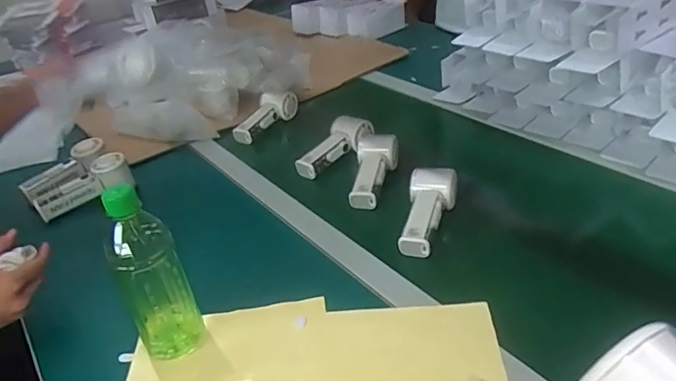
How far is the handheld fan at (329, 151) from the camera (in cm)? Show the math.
Endpoints: (303, 177), (362, 118)
True span ~ 14.1 cm
Apparent span = sqrt((362 - 303)**2 + (177 - 118)**2) = 83 px
Focal length ~ 540 px
Depth = focal length * true span / apparent span = 540 * 14.1 / 83 = 91.7 cm
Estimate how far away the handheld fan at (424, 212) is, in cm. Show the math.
Endpoints: (437, 167), (419, 257)
True span ~ 12.6 cm
Apparent span = sqrt((437 - 419)**2 + (257 - 167)**2) = 92 px
Depth = focal length * true span / apparent span = 540 * 12.6 / 92 = 74.0 cm
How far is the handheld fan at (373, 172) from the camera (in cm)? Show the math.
Endpoints: (381, 134), (367, 210)
True span ~ 11.9 cm
Apparent span = sqrt((381 - 367)**2 + (210 - 134)**2) = 77 px
Depth = focal length * true span / apparent span = 540 * 11.9 / 77 = 83.5 cm
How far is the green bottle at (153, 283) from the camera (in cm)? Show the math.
Endpoints: (113, 186), (185, 354)
True span ~ 19.0 cm
Apparent span = sqrt((185 - 113)**2 + (354 - 186)**2) = 183 px
Depth = focal length * true span / apparent span = 540 * 19.0 / 183 = 56.1 cm
